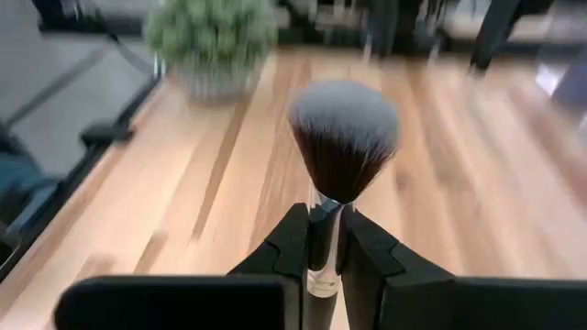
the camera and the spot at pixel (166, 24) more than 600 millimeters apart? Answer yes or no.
No.
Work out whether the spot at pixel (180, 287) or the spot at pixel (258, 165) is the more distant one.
The spot at pixel (258, 165).
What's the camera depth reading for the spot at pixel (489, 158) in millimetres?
333 millimeters.
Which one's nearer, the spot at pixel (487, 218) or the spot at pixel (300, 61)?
The spot at pixel (487, 218).
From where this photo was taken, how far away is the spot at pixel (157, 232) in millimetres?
265 millimeters.
